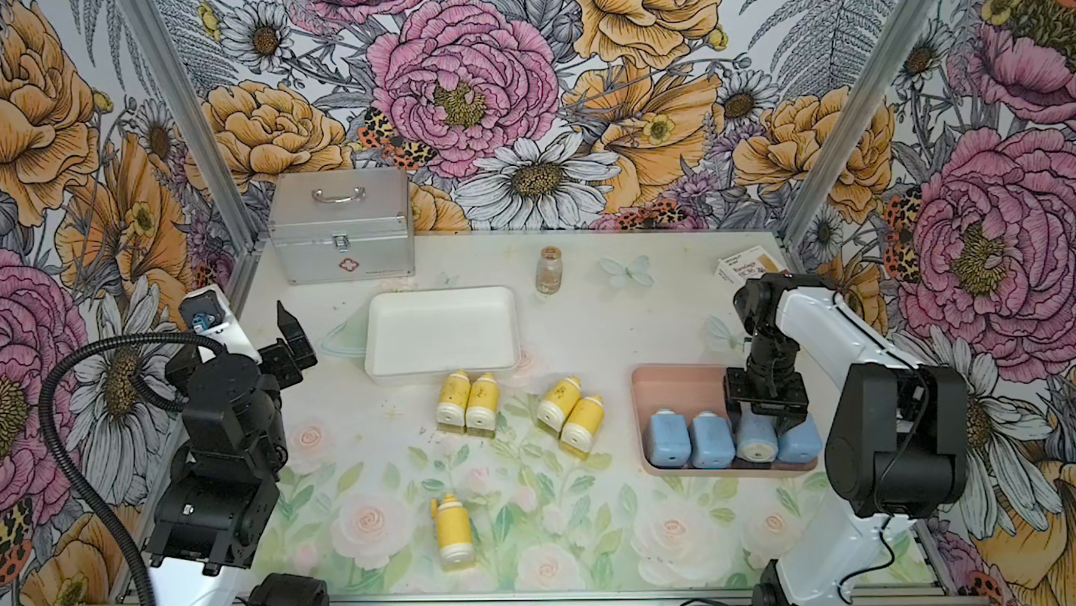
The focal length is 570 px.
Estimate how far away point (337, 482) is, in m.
0.894
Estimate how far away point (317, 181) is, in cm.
115.0
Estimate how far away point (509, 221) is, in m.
1.265
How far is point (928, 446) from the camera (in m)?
0.509
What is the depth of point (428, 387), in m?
1.008
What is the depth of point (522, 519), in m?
0.857
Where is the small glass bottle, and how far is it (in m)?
(549, 269), 1.111 m
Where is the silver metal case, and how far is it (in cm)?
(324, 226), 105.8 cm
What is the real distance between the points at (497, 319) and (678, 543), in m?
0.490
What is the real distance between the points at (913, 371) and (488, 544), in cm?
58.8
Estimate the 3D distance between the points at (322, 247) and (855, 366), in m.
0.868
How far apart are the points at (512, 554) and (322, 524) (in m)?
0.286
